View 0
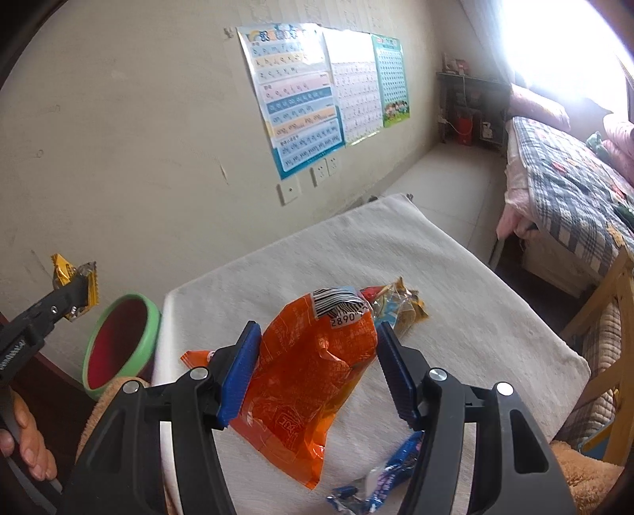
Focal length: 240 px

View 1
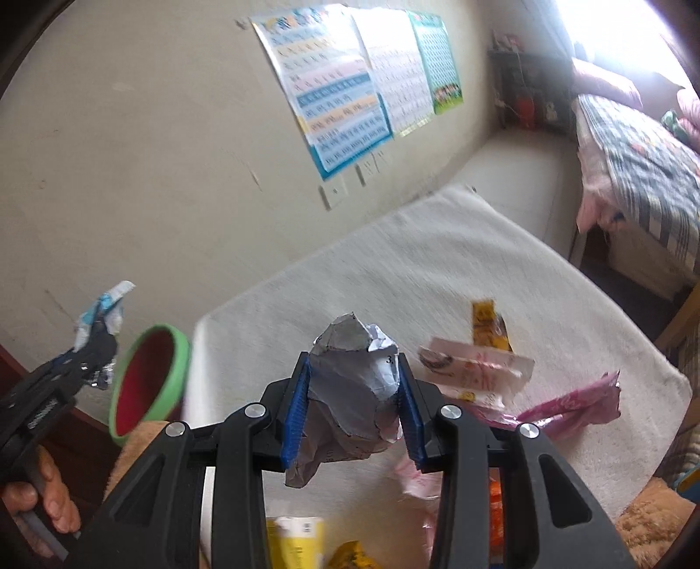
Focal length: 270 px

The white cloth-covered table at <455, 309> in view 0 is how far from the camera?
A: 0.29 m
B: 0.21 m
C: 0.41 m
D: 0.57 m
A
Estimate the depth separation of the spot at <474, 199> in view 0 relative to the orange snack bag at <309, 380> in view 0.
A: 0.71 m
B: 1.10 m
B
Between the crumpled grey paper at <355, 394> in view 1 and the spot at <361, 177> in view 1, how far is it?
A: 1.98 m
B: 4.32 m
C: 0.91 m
C
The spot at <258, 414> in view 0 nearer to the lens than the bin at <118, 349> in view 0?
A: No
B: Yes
B
